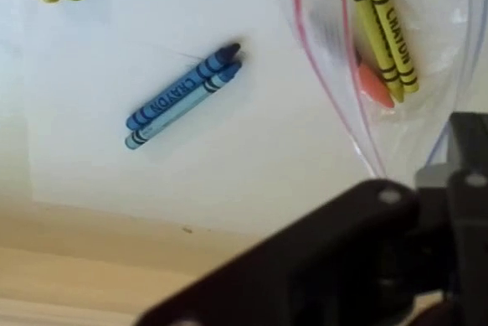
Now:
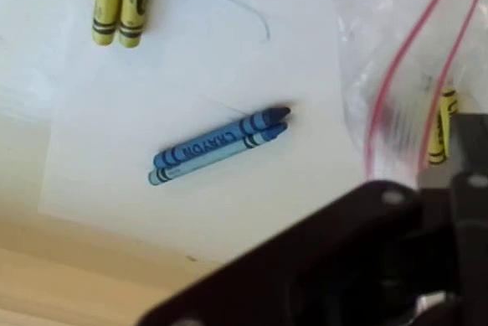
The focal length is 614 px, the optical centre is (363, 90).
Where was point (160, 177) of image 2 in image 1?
[136, 140]
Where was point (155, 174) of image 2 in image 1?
[131, 138]
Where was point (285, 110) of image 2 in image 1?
[236, 46]
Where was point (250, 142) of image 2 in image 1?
[210, 85]
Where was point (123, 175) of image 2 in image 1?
[102, 146]
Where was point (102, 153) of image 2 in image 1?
[78, 125]
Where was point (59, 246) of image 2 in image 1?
[60, 236]
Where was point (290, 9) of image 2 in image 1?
out of view
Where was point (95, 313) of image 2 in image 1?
[103, 296]
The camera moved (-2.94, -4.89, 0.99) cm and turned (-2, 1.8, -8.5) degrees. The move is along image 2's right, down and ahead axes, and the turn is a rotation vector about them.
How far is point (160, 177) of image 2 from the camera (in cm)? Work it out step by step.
Same point in image 1: (136, 140)
Lens distortion: small
Corrected for the turn = (136, 140) rotated by (2, -1.8, 8.5) degrees = (111, 83)
Disparity in y = 83 - 177 = -94 px
Pixels from centre = 83 - 90 = -7 px
Depth = (focal length * move down - pixels from centre * move ahead) / disparity = (614 * (-4.89) - (-7) * 0.99) / (-94) = (-3002.46 - (-6.93)) / (-94) = -2995.53 / (-94) = 31.9 cm
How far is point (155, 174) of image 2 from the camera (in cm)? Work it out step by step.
Same point in image 1: (131, 138)
Lens distortion: small
Corrected for the turn = (131, 138) rotated by (2, -1.8, 8.5) degrees = (106, 80)
Disparity in y = 80 - 174 = -94 px
Pixels from centre = 80 - 90 = -10 px
Depth = (focal length * move down - pixels from centre * move ahead) / disparity = (614 * (-4.89) - (-10) * 0.99) / (-94) = (-3002.46 - (-9.9)) / (-94) = -2992.56 / (-94) = 31.8 cm
